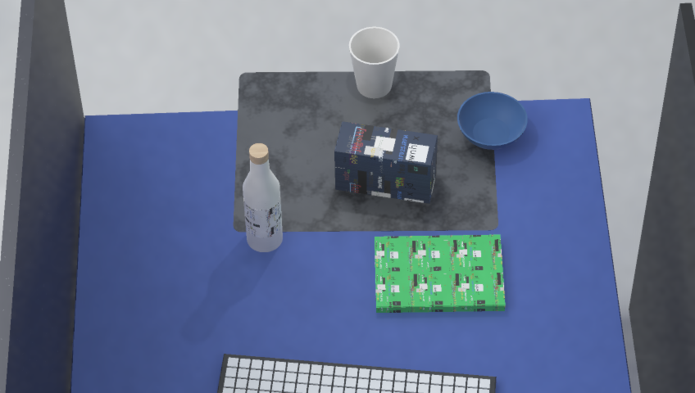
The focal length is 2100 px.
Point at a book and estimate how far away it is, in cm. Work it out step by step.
Pixel: (438, 273)
Edge pixels: (376, 274), (503, 272)
Size in pixels = √((503 - 376)² + (274 - 272)²) = 127 px
Actual size ≈ 20.7 cm
Distance from the camera = focal length · actual size / size in pixels = 2100 · 20.7 / 127 = 342.3 cm
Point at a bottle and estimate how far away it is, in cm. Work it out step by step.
Pixel: (262, 202)
Edge pixels: (244, 198), (280, 196)
Size in pixels = √((280 - 244)² + (198 - 196)²) = 36 px
Actual size ≈ 5.8 cm
Distance from the camera = focal length · actual size / size in pixels = 2100 · 5.8 / 36 = 338.3 cm
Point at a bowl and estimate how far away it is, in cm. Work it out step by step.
Pixel: (492, 119)
Edge pixels: (470, 97), (514, 141)
Size in pixels = √((514 - 470)² + (141 - 97)²) = 62 px
Actual size ≈ 10.9 cm
Distance from the camera = focal length · actual size / size in pixels = 2100 · 10.9 / 62 = 369.2 cm
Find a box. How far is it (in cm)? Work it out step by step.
Pixel: (385, 162)
Edge pixels: (334, 154), (435, 169)
Size in pixels = √((435 - 334)² + (169 - 154)²) = 102 px
Actual size ≈ 16.8 cm
Distance from the camera = focal length · actual size / size in pixels = 2100 · 16.8 / 102 = 345.9 cm
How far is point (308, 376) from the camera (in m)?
3.305
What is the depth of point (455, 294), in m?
3.397
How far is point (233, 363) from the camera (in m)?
3.318
